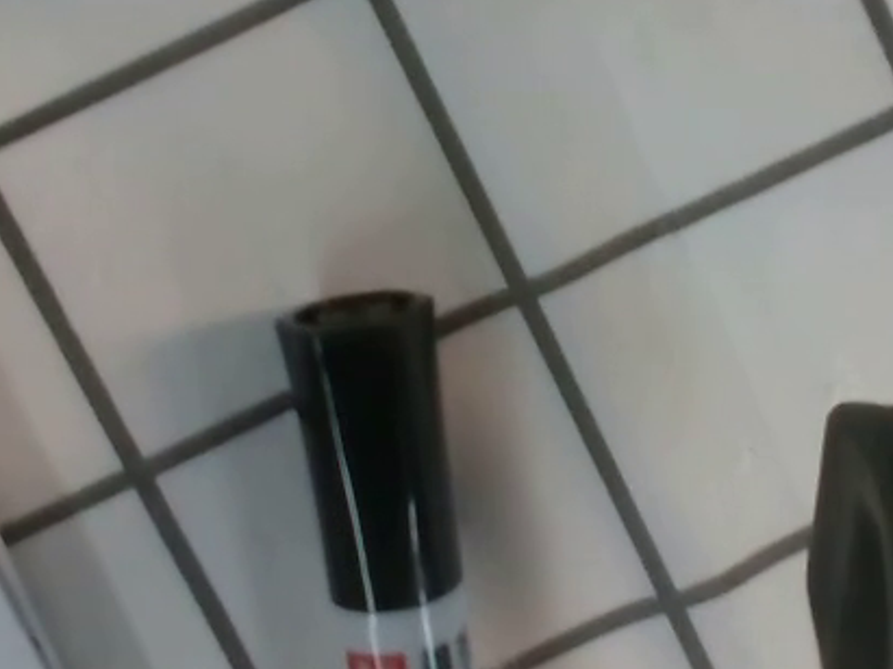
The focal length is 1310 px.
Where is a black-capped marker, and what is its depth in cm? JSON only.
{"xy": [359, 352], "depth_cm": 13.1}
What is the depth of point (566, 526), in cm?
14.8
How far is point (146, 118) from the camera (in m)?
0.142
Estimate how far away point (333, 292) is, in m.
0.145
